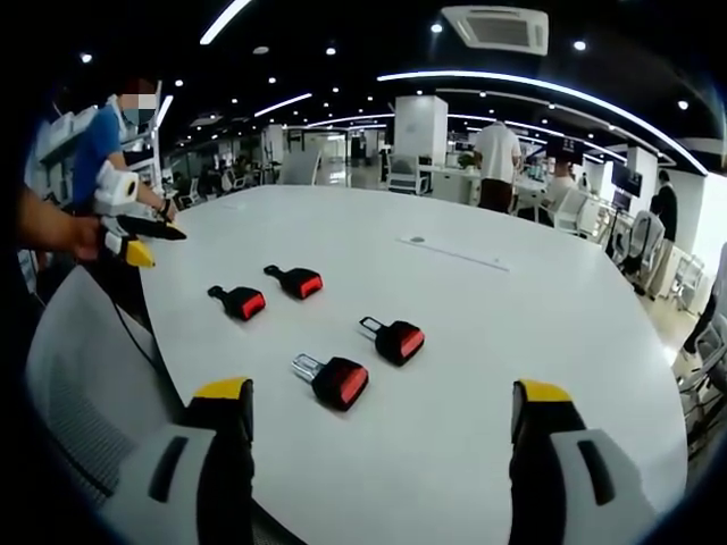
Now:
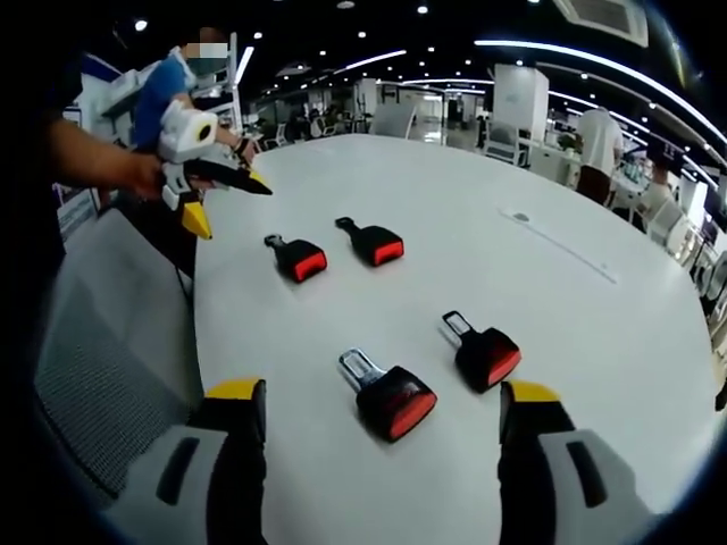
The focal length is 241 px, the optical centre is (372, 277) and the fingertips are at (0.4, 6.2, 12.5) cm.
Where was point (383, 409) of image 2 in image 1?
[332, 385]
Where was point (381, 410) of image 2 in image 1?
[331, 386]
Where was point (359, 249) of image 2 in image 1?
[287, 288]
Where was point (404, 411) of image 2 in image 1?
[346, 380]
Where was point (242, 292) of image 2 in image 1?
[200, 334]
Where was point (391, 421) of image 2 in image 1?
[340, 391]
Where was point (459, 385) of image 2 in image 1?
[382, 363]
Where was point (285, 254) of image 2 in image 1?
[230, 300]
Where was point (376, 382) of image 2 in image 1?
[322, 370]
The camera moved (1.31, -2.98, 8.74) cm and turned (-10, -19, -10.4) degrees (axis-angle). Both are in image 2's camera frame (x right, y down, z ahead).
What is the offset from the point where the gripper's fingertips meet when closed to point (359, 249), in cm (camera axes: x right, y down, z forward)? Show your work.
Same point in image 1: (287, 288)
Lens distortion: too large to triangulate
Depth: about 33.1 cm
Right of the camera: about -1.8 cm
Down from the camera: about -4.0 cm
From the fingertips = (right, down, depth) - fingertips = (-1.8, -4.0, 33.1) - (0.4, 6.2, 12.5) = (-2.2, -10.2, 20.6) cm
Between the fingers? no
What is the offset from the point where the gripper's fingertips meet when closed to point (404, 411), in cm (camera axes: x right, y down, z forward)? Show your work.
Same point in image 1: (346, 380)
Lens distortion: too large to triangulate
Depth: about 14.8 cm
Right of the camera: about 2.2 cm
Down from the camera: about 9.3 cm
From the fingertips = (right, down, depth) - fingertips = (2.2, 9.3, 14.8) - (0.4, 6.2, 12.5) = (1.8, 3.1, 2.3) cm
Between the fingers? no
